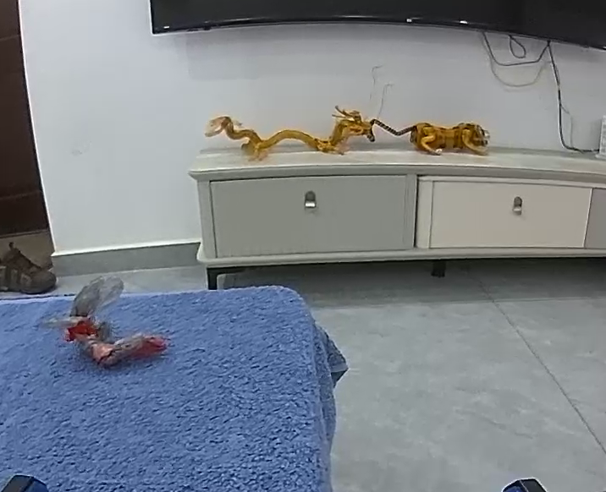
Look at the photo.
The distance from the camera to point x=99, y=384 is 38cm.
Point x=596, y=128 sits 172cm from the camera.
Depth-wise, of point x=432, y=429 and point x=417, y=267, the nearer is point x=432, y=429.
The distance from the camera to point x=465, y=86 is 165cm.
